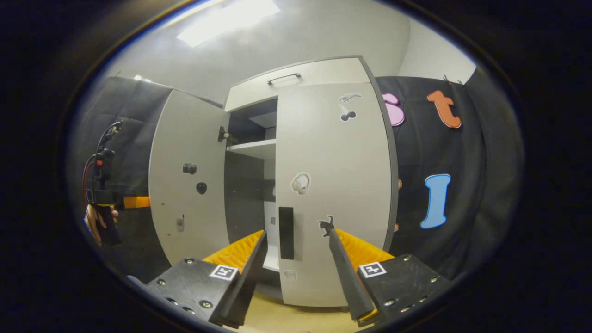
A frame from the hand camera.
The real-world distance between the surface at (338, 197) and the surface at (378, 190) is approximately 85 mm.
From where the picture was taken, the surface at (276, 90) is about 396 mm away.
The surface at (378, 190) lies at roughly 265 mm from the camera.
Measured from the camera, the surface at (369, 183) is 272 mm away.
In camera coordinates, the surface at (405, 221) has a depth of 542 mm.
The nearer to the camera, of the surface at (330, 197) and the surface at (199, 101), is the surface at (330, 197).
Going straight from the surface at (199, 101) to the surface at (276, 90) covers 250 mm.
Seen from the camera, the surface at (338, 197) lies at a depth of 287 mm.
